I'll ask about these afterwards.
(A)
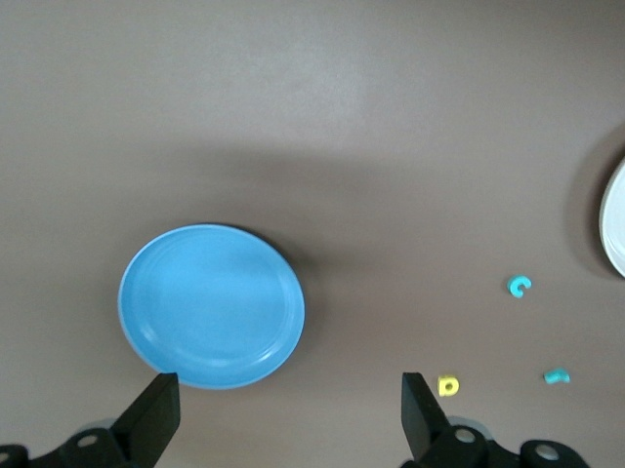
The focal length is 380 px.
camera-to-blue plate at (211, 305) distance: 43 cm.
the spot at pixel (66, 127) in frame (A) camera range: 37 cm.
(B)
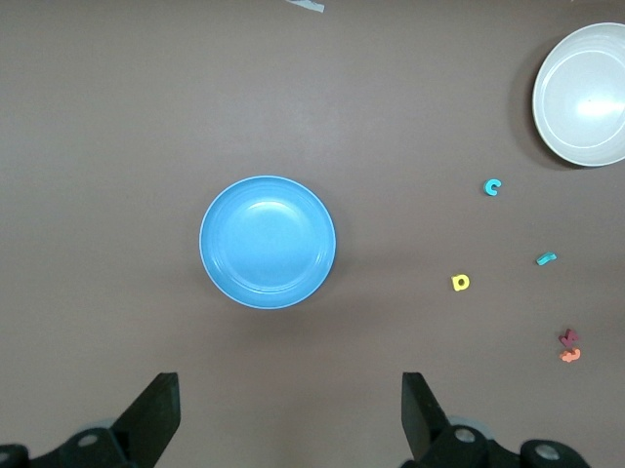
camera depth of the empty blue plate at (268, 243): 57 cm.
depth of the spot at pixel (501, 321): 61 cm.
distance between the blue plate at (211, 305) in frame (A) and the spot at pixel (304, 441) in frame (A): 23 cm.
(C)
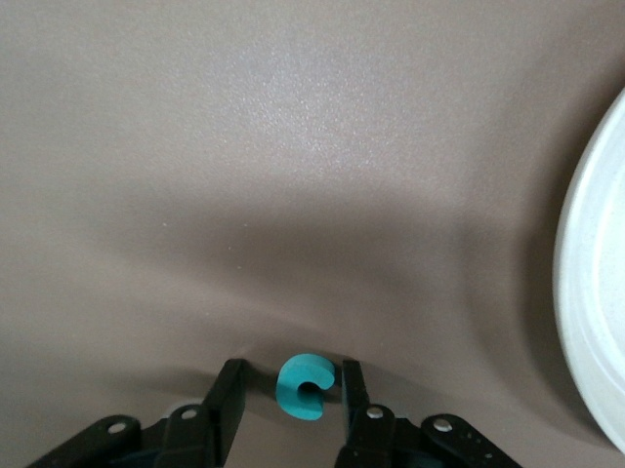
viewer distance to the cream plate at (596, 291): 14 cm.
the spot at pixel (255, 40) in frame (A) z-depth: 35 cm.
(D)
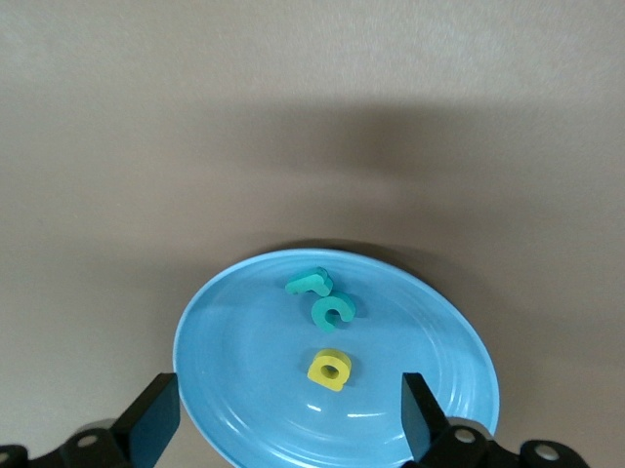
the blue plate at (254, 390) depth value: 26 cm.
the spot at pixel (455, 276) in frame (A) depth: 44 cm.
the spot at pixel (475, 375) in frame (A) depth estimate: 48 cm.
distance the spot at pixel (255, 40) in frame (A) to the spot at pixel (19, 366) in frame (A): 46 cm.
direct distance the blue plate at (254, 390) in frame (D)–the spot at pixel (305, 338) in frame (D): 6 cm.
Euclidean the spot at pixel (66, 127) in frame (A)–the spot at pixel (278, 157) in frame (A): 21 cm.
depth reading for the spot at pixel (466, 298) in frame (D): 21 cm.
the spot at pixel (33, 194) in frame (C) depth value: 14 cm.
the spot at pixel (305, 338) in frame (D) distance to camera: 24 cm.
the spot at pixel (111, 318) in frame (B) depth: 59 cm.
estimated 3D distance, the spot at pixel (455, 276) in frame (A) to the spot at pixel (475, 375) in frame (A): 14 cm.
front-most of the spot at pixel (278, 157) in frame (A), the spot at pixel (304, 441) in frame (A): The spot at pixel (278, 157) in frame (A).
